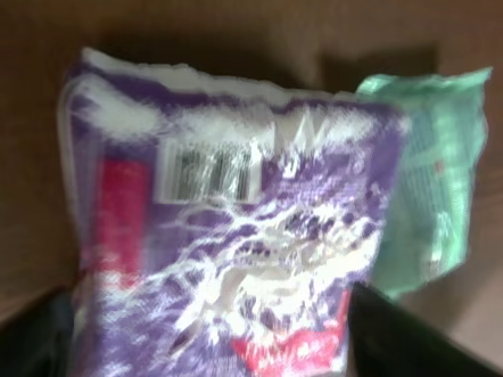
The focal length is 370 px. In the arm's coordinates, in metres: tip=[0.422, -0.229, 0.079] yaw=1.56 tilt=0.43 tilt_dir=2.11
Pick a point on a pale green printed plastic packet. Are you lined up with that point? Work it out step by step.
Pale green printed plastic packet: at (422, 252)
Spot straight below the gripper: (182, 262)
Offset right in the picture ~ 0.132 m
Offset up in the picture ~ -0.028 m (measured in the arm's xy plane; from this camera angle, the point appears above the landing spot)
Picture right, in the arm's axes = (cos(yaw), sin(yaw)) = (cos(1.56), sin(1.56)) = (0.011, 1.000)
Picture up, in the arm's axes = (-sin(yaw), cos(yaw)) = (-1.000, 0.011)
Move = offset right * picture right + offset up * picture up = 0.132 * (0.011, 1.000) + (-0.028) * (-1.000, 0.011) = (0.029, 0.132) m
Target = tip + move = (0.422, -0.229) + (0.029, 0.132) = (0.451, -0.097) m
Distance to move = sqrt(0.029**2 + 0.132**2) = 0.135 m
Lined up (within 0.02 m)? 0.135 >= 0.02, so no
